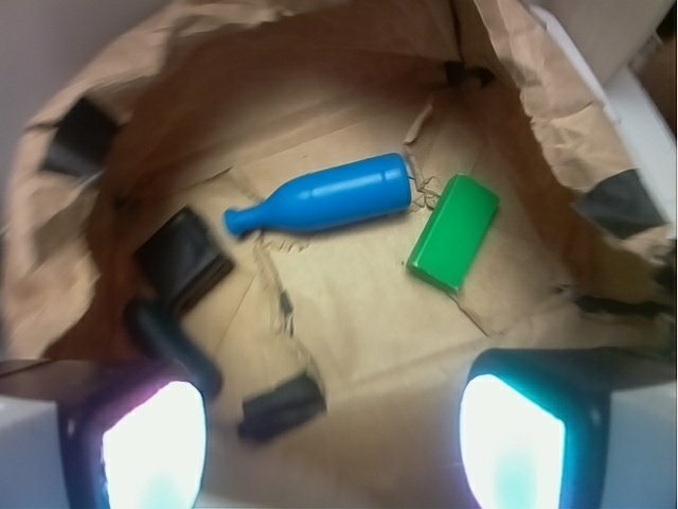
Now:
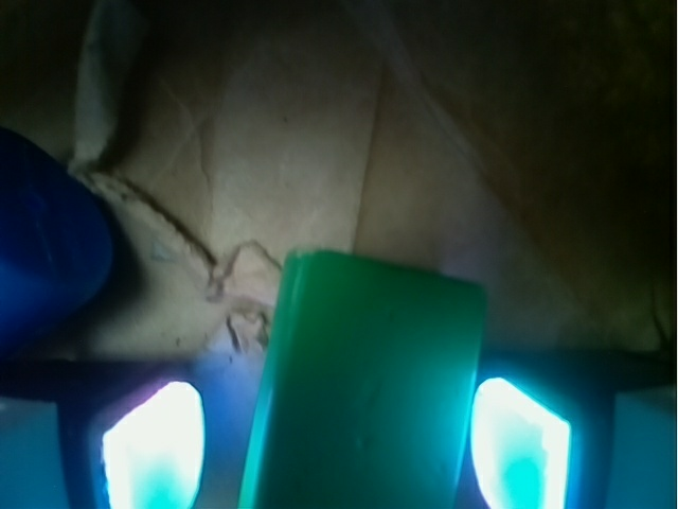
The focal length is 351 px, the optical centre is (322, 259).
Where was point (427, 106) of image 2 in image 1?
[495, 153]
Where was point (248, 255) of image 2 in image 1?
[434, 180]
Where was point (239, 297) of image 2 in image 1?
[429, 190]
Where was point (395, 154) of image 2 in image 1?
[483, 164]
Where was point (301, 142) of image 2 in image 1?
[456, 154]
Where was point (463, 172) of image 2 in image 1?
[501, 174]
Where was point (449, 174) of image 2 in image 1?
[497, 173]
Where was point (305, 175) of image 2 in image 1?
[456, 163]
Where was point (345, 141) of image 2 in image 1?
[469, 157]
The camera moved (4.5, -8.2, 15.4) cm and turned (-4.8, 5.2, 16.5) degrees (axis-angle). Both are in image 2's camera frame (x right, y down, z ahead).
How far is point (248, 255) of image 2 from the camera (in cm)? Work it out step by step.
Match in image 1: (434, 180)
Lens distortion: small
Without the rotation = (434, 180) rotated by (4.8, -5.2, -16.5) degrees = (372, 126)
Parallax in y = 126 - 255 = -129 px
Pixels from centre = 126 - 259 = -133 px
Depth = (focal length * move down - pixels from centre * move ahead) / parallax = (351 * (-8.2) - (-133) * 15.4) / (-129) = (-2878.2 - (-2048.2)) / (-129) = -830 / (-129) = 6.4 cm
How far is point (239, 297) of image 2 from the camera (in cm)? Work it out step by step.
Match in image 1: (429, 190)
Lens distortion: small
Without the rotation = (429, 190) rotated by (4.8, -5.2, -16.5) degrees = (369, 138)
Parallax in y = 138 - 297 = -159 px
Pixels from centre = 138 - 259 = -121 px
Depth = (focal length * move down - pixels from centre * move ahead) / parallax = (351 * (-8.2) - (-121) * 15.4) / (-159) = (-2878.2 - (-1863.4)) / (-159) = -1014.8 / (-159) = 6.4 cm
